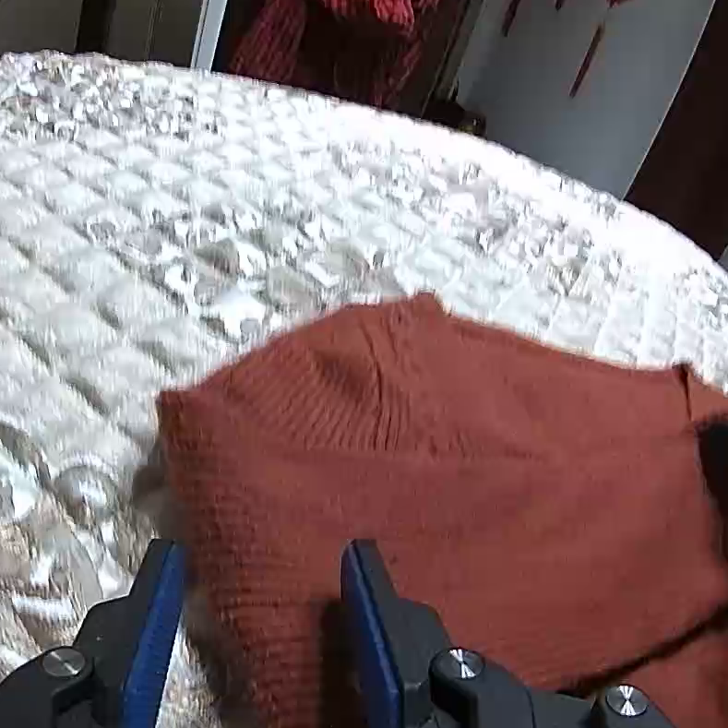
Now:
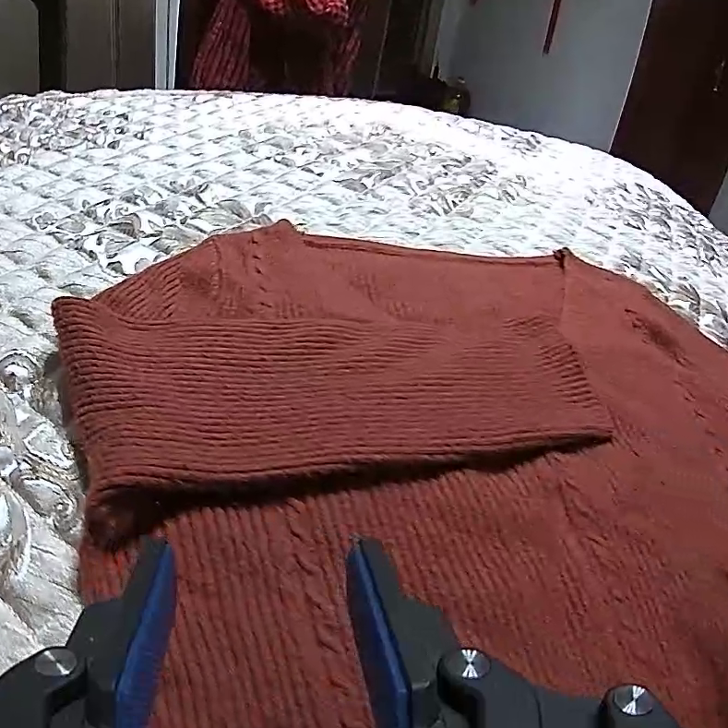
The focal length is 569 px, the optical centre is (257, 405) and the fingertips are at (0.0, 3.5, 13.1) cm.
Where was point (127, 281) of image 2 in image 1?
[246, 360]
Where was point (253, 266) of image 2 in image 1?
[407, 360]
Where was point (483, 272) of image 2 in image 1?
[623, 389]
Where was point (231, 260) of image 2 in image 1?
[382, 348]
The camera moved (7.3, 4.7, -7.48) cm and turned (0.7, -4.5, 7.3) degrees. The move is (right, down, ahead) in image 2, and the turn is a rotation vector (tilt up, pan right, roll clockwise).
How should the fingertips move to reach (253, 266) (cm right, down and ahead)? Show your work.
Match in image 1: (407, 360)
Lens distortion: small
With the camera's turn undone = (407, 360) rotated by (-0.7, 4.5, -7.3) degrees = (449, 344)
Parallax in x = 449 - 253 = 196 px
Pixels from centre = 449 - 257 = 192 px
Depth = (focal length * move right - pixels from centre * move ahead) / parallax = (569 * 7.3 - 192 * (-7.48)) / 196 = (4153.7 - (-1436.16)) / 196 = 5589.86 / 196 = 28.5 cm
Right of the camera = (x - centre x) * depth / focal length = (253 - 257) * 28.5 / 569 = -0.2 cm
Down from the camera = (y - centre y) * depth / focal length = (266 - 405) * 28.5 / 569 = -7.0 cm
From the fingertips = (right, down, depth) - fingertips = (-0.2, -7.0, 28.5) - (0.0, 3.5, 13.1) = (-0.2, -10.5, 15.4) cm
Between the fingers? no
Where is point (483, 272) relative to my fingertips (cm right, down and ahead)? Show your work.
Match in image 1: (623, 389)
Lens distortion: too large to triangulate
Estimated depth ~ 31.1 cm
Right of the camera ~ 13.4 cm
Down from the camera ~ -7.9 cm
From the fingertips = (right, down, depth) - fingertips = (13.4, -7.9, 31.1) - (0.0, 3.5, 13.1) = (13.4, -11.4, 18.0) cm
Between the fingers? no
